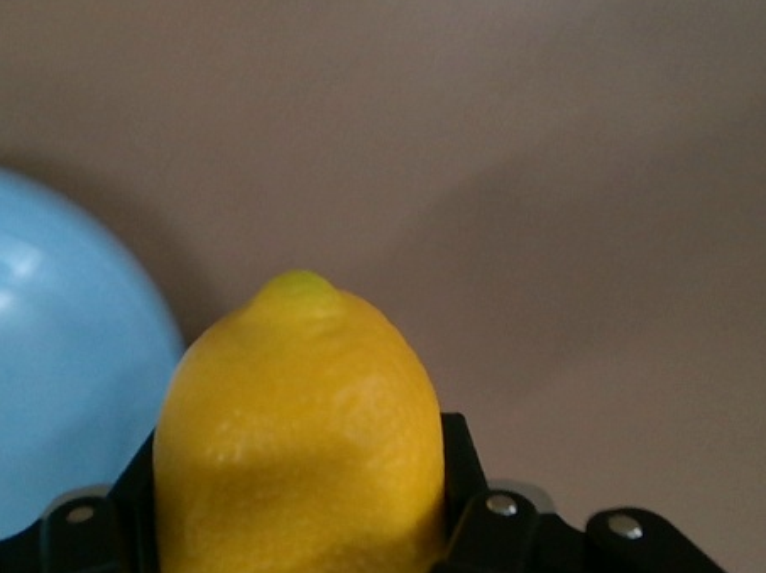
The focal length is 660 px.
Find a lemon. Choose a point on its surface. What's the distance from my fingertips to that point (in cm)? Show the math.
Where the fingertips would meet: at (311, 441), depth ≈ 16.4 cm
Lemon: at (300, 445), depth ≈ 11.2 cm
Forward = object depth - fingertip depth = 11.2 - 16.4 = -5.2 cm
Right of the fingertips ≈ 0.1 cm
Down from the fingertips ≈ -1.8 cm
Total distance = sqrt(forward^2 + right^2 + down^2) = sqrt((-5.2)^2 + 0.1^2 + (-1.8)^2) = 5.5 cm
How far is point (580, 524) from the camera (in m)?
0.270
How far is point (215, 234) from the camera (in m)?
0.257
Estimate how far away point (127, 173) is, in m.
0.253
